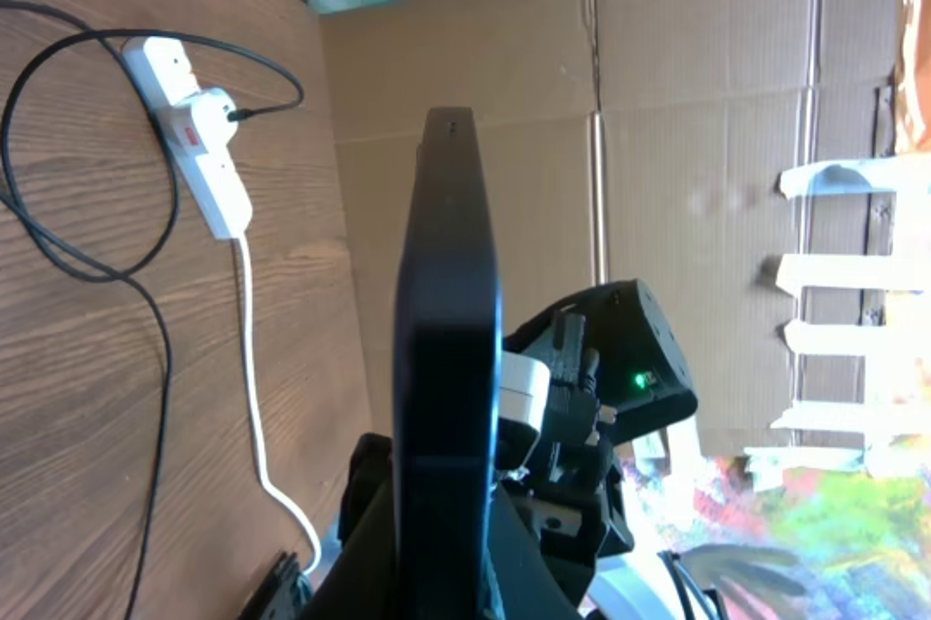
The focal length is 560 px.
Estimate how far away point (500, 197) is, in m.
0.95
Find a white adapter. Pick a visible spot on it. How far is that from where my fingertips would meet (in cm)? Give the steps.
Where the fingertips would meet: at (411, 510), depth ≈ 9.5 cm
White adapter: at (192, 109), depth ≈ 50.1 cm
Ahead = object depth − fingertip depth = 50.1 − 9.5 = 40.6 cm
Right of the fingertips ≈ -20.1 cm
Down from the fingertips ≈ -21.5 cm
Distance = √(ahead² + right² + down²) = √(40.6² + (-20.1)² + (-21.5)²) = 50.1 cm
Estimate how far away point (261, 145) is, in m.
0.72
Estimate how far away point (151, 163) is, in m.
0.52
